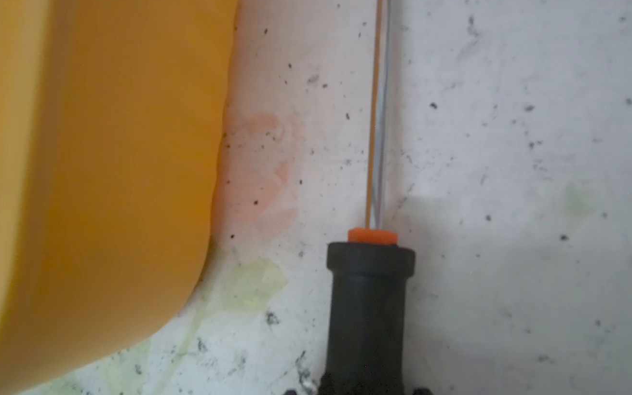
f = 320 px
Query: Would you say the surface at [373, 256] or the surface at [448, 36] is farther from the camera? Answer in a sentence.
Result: The surface at [448, 36], it's more distant.
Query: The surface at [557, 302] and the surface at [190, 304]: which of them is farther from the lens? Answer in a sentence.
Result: I think the surface at [190, 304].
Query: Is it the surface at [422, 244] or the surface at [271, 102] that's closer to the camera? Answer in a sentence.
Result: The surface at [422, 244] is closer.
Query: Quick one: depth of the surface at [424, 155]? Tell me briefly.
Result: Depth: 9.9 centimetres.
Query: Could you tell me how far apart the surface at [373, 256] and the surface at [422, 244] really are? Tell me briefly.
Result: Around 2.4 centimetres, point to point.
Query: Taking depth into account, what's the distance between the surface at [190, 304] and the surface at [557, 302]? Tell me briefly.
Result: approx 12.0 centimetres
